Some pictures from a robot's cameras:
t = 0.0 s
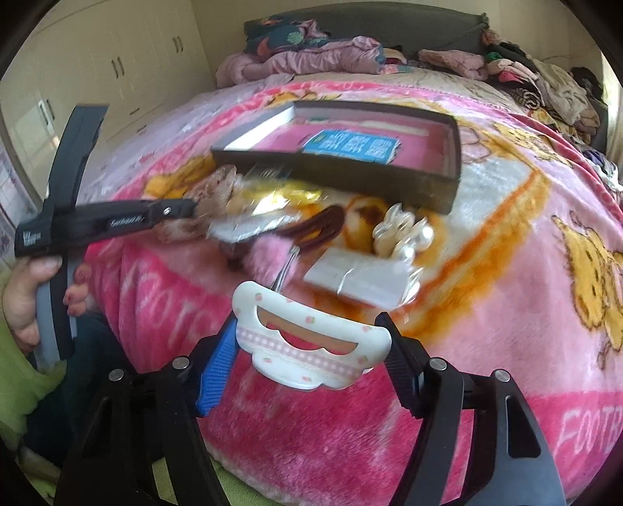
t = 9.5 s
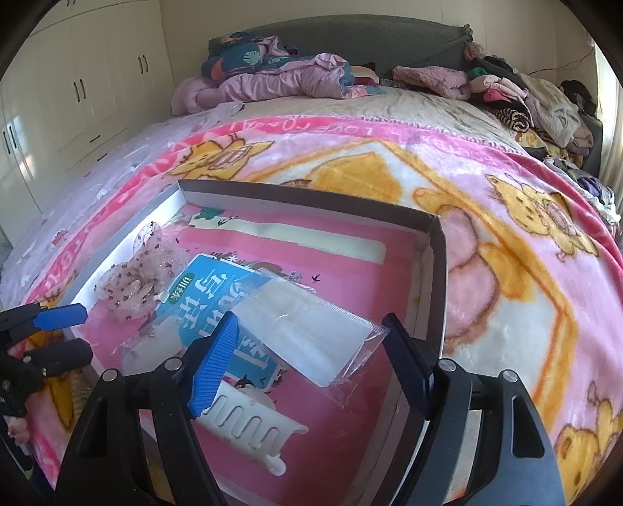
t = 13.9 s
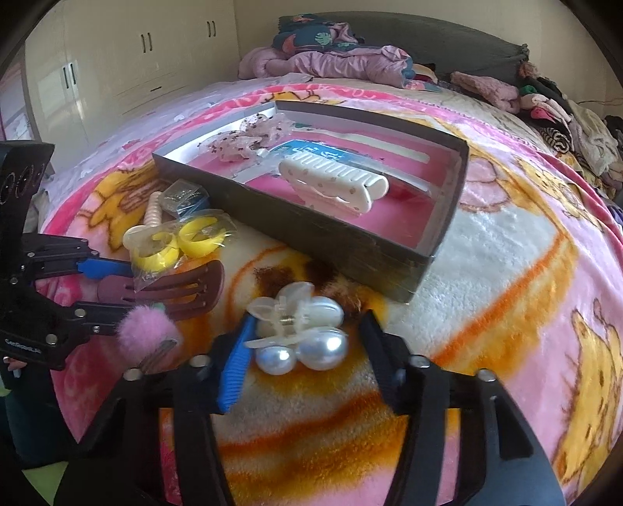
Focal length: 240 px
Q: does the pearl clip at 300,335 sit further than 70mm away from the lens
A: Yes.
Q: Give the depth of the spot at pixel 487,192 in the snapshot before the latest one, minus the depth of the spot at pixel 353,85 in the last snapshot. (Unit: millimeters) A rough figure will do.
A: -576mm.
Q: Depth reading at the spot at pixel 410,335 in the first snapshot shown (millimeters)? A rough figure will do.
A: 138mm.
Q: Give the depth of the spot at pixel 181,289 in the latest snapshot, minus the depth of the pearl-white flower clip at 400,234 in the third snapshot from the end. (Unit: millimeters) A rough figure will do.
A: -35mm.
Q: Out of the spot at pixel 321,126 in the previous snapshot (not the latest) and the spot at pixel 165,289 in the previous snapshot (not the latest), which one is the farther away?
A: The spot at pixel 321,126 in the previous snapshot (not the latest).
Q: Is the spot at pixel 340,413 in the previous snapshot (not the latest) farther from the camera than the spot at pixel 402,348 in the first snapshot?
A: Yes.
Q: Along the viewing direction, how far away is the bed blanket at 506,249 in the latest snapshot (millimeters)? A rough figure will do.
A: 143mm.
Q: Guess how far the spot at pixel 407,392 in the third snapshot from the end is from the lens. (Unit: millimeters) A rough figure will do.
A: 67mm.
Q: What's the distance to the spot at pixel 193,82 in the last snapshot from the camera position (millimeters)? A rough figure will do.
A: 1784mm.
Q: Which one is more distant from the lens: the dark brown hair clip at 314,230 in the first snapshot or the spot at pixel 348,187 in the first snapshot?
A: The spot at pixel 348,187 in the first snapshot.
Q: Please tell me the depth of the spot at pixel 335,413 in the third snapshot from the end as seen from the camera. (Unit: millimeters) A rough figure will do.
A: 119mm.
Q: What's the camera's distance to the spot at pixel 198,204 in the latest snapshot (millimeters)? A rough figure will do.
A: 176mm.
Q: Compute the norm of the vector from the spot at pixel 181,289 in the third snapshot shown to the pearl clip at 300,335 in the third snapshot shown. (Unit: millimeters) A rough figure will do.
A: 81mm.
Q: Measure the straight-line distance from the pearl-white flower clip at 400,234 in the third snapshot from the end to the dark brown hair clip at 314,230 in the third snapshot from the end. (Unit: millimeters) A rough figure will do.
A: 67mm.
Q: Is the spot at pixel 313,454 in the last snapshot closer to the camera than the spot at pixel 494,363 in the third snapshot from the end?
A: Yes.
